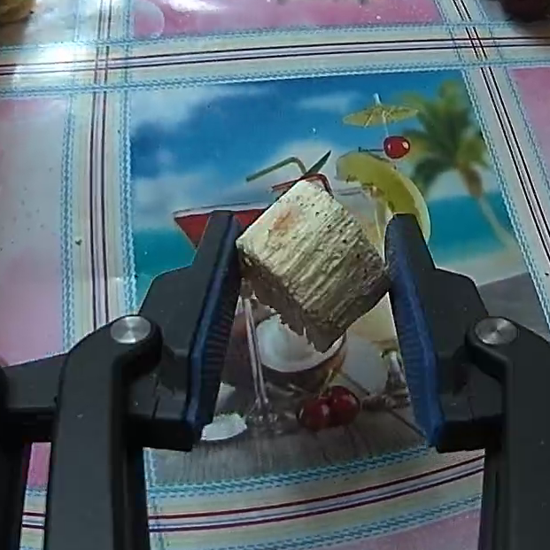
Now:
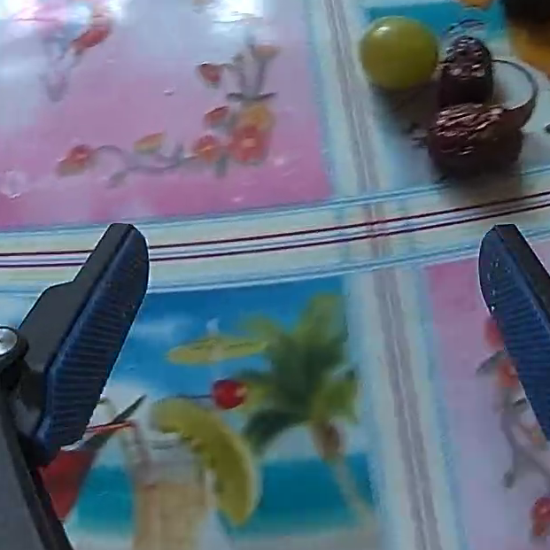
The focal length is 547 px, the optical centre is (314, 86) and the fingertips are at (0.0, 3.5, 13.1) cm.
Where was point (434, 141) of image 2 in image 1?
out of view
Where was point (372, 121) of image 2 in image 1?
out of view
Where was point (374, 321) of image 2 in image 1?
[487, 101]
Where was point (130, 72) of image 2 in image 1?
out of view
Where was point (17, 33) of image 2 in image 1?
out of view
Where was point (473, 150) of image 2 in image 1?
out of view
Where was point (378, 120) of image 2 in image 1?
out of view
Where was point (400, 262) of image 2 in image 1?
[496, 64]
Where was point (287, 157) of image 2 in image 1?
out of view
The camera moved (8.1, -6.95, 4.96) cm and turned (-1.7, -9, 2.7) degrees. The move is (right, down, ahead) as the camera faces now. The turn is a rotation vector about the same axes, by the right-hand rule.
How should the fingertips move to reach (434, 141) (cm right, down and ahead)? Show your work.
Match in image 1: out of view, so can't triangulate
Depth by eye ≈ 15.8 cm
Right of the camera = (x - centre x) * depth / focal length = (434 - 314) * 15.8 / 547 = 3.5 cm
Down from the camera = (y - centre y) * depth / focal length = (141 - 86) * 15.8 / 547 = 1.6 cm
From the fingertips = (right, down, depth) - fingertips = (3.5, 1.6, 15.8) - (0.0, 3.5, 13.1) = (3.5, -1.9, 2.7) cm
Would the fingertips close on that exact spot? no
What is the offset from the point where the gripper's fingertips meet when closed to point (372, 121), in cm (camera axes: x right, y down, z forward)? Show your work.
Match in image 1: out of view, so can't triangulate
Depth by eye ≈ 17.4 cm
Right of the camera = (x - centre x) * depth / focal length = (372 - 314) * 17.4 / 547 = 1.8 cm
Down from the camera = (y - centre y) * depth / focal length = (121 - 86) * 17.4 / 547 = 1.1 cm
From the fingertips = (right, down, depth) - fingertips = (1.8, 1.1, 17.4) - (0.0, 3.5, 13.1) = (1.8, -2.4, 4.3) cm
Would the fingertips close on that exact spot? no
